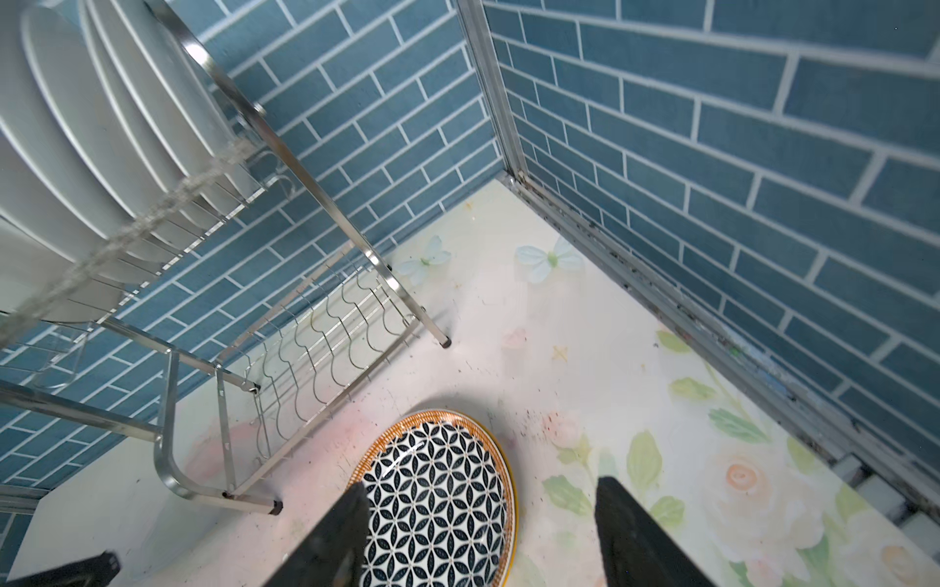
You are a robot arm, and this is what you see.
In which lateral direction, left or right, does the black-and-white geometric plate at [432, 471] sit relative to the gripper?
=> My answer: left.
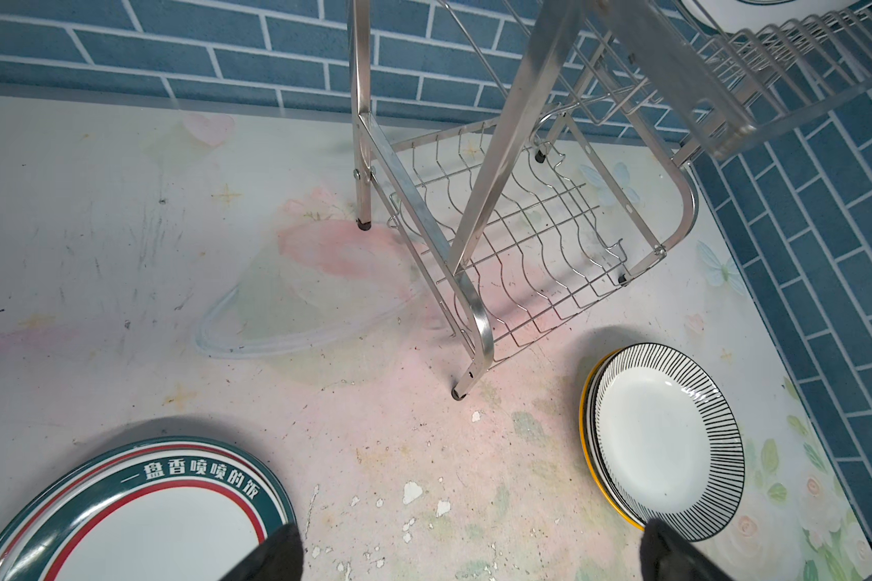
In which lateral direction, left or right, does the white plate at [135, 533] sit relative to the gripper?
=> My answer: left.
